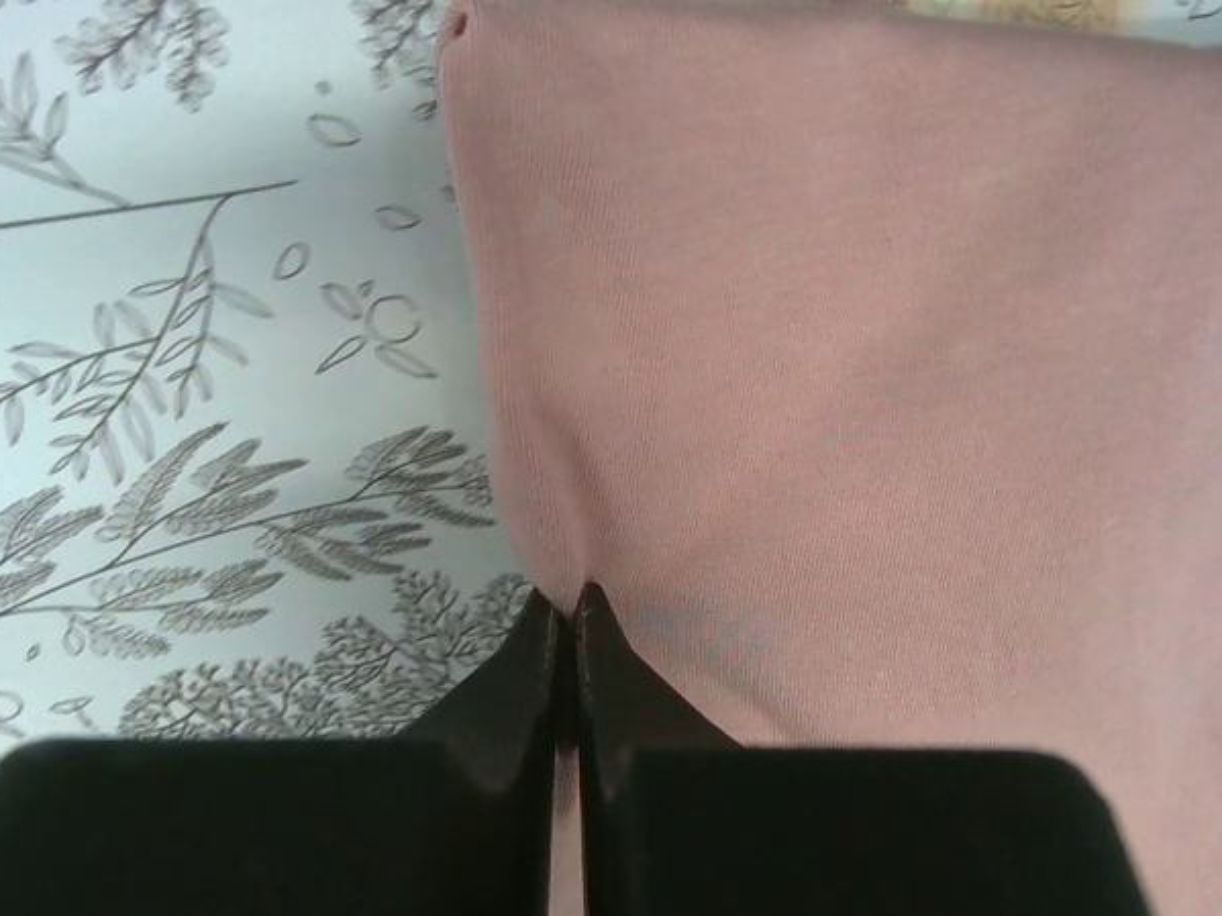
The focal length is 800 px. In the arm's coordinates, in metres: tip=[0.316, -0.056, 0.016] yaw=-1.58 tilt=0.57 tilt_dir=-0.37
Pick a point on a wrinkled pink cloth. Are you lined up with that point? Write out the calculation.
Wrinkled pink cloth: at (853, 290)
Where the gripper would land: (567, 600)
Offset right in the image ≈ 0.052 m
Offset up in the image ≈ 0.055 m
Image right, in the arm's axes = (cos(yaw), sin(yaw)) = (cos(-1.58), sin(-1.58)) = (-0.009, -1.000)
Image up, in the arm's axes = (-sin(yaw), cos(yaw)) = (1.000, -0.009)
Move = offset right × image right + offset up × image up = 0.052 × (-0.009, -1.000) + 0.055 × (1.000, -0.009) = (0.055, -0.052) m
New position = tip + move = (0.316, -0.056) + (0.055, -0.052) = (0.371, -0.108) m
Length of the move = √(0.055² + (-0.052)²) = 0.076 m
Lined up (within 0.02 m)? 0.076 ≥ 0.02, so no
